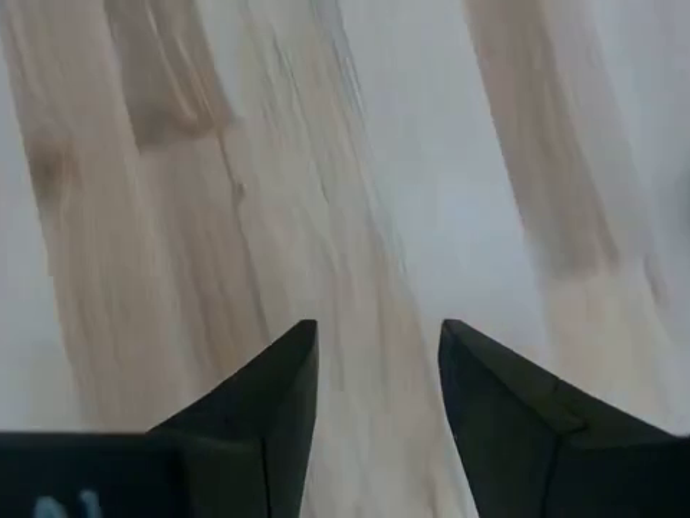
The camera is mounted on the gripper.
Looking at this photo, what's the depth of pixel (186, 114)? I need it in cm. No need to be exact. 17
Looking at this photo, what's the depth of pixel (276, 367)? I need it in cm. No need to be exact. 8
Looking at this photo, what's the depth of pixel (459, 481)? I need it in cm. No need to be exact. 16
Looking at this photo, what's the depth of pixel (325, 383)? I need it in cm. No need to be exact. 17
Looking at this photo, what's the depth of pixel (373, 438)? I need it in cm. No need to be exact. 17
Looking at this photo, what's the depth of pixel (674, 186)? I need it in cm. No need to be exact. 16
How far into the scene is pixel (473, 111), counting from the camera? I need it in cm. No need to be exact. 17
